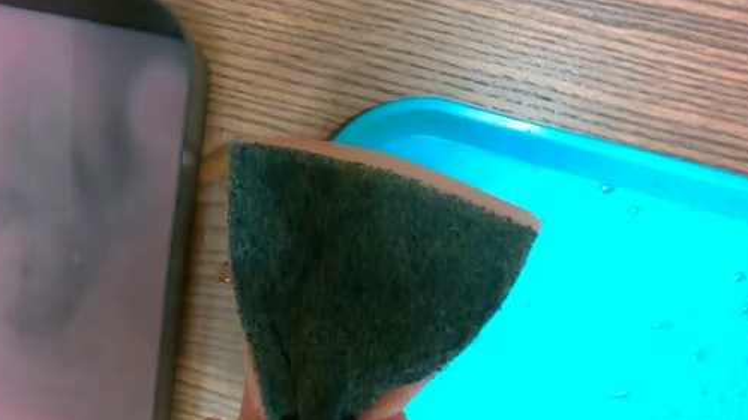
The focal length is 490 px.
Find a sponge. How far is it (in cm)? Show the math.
Pixel: (379, 252)
Endpoints: (236, 296), (504, 296)
Size in pixels = 504 - 236 = 268 px
Actual size ≈ 5.3 cm
Depth = focal length · actual size / size in pixels = 490 · 5.3 / 268 = 9.7 cm
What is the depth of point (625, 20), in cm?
19.8
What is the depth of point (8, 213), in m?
0.249
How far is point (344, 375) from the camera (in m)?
0.090
